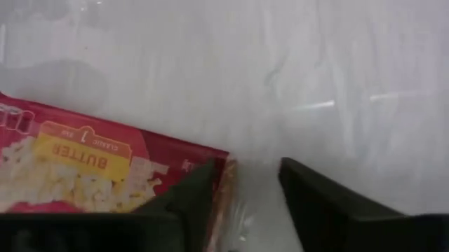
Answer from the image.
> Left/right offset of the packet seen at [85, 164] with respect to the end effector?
3.0 inches left
